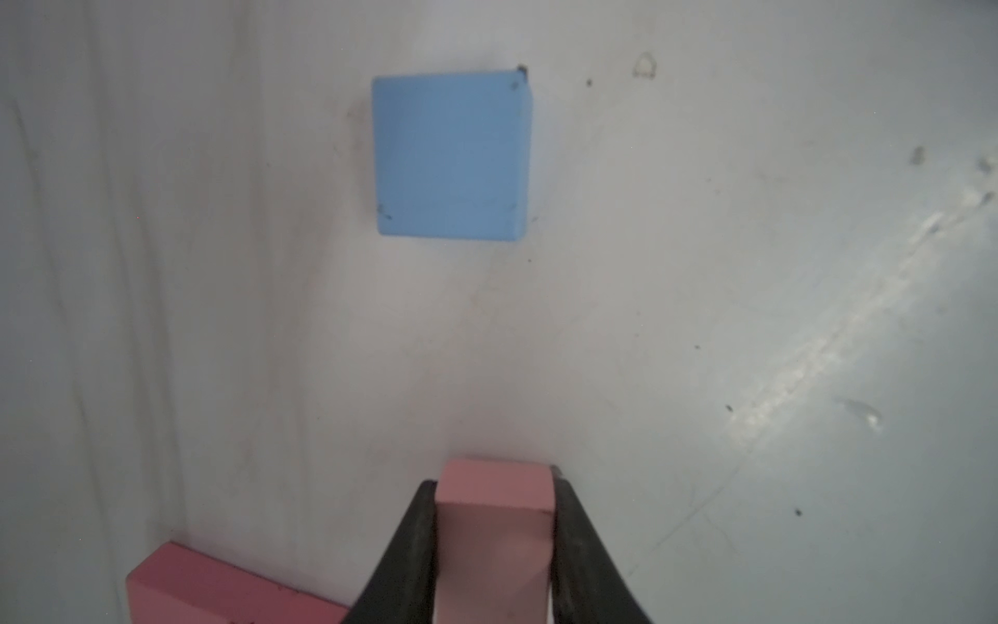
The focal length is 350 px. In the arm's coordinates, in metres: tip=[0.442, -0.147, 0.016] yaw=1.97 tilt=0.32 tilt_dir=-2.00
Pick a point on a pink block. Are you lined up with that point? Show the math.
Pink block: at (491, 510)
Spot straight below the gripper: (495, 502)
Gap right in the image ≈ 0.002 m
Gap up in the image ≈ 0.009 m, after correcting for the viewing angle (in raw pixels, the point is below the landing spot)
Image right, in the arm's axes = (cos(yaw), sin(yaw)) = (cos(1.97), sin(1.97)) = (-0.389, 0.921)
Image up, in the arm's axes = (-sin(yaw), cos(yaw)) = (-0.921, -0.389)
Move = gap right × image right + gap up × image up = 0.002 × (-0.389, 0.921) + 0.009 × (-0.921, -0.389) = (-0.009, -0.002) m
Goal = tip + move = (0.442, -0.147) + (-0.009, -0.002) = (0.433, -0.149) m
Distance to move = √((-0.009)² + (-0.002)²) = 0.009 m
Lined up (within 0.02 m)? 0.009 < 0.02, so yes
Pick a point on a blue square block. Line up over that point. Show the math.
Blue square block: at (451, 157)
Spot straight below the gripper: (495, 502)
Gap right in the image ≈ -0.006 m
Gap up in the image ≈ 0.082 m
Image right, in the arm's axes = (cos(yaw), sin(yaw)) = (cos(1.97), sin(1.97)) = (-0.389, 0.921)
Image up, in the arm's axes = (-sin(yaw), cos(yaw)) = (-0.921, -0.389)
Move = gap right × image right + gap up × image up = -0.006 × (-0.389, 0.921) + 0.082 × (-0.921, -0.389) = (-0.073, -0.037) m
Goal = tip + move = (0.442, -0.147) + (-0.073, -0.037) = (0.369, -0.184) m
Distance to move = √((-0.073)² + (-0.037)²) = 0.082 m
Lined up before moving (within 0.02 m)? 0.082 ≥ 0.02, so no
